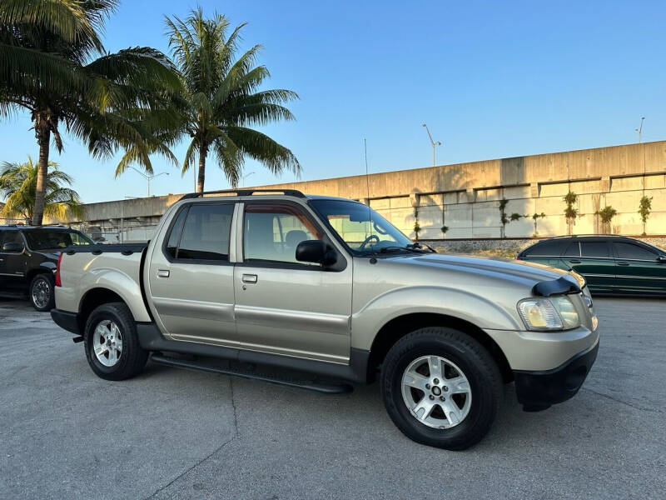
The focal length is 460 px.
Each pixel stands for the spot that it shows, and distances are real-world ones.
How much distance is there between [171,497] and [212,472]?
0.32 meters

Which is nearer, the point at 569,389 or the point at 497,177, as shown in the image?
the point at 569,389

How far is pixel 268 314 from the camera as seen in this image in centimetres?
384

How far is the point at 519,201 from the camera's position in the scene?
2155cm

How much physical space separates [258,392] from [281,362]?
0.73 meters

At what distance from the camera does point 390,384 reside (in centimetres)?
335

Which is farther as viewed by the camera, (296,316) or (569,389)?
(296,316)

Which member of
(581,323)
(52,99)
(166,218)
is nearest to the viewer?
(581,323)

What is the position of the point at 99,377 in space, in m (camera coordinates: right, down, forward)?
(-2.47, 1.35, 4.92)

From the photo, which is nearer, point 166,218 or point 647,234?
point 166,218

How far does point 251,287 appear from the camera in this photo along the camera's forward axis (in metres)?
3.93

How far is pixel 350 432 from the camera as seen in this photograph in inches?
138

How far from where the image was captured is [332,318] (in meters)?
3.58

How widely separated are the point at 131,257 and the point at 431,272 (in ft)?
10.2

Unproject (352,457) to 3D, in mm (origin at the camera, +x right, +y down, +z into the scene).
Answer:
(130, 1377, 3082)

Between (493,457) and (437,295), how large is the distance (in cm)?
111

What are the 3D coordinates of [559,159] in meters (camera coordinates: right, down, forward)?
(9.92, -3.96, 20.41)

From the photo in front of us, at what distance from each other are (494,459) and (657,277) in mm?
9145

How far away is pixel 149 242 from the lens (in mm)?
4730

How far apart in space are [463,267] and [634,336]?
15.3 ft

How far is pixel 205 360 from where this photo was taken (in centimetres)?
538

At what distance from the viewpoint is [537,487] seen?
106 inches

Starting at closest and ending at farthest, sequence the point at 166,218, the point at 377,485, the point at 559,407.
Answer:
1. the point at 377,485
2. the point at 559,407
3. the point at 166,218
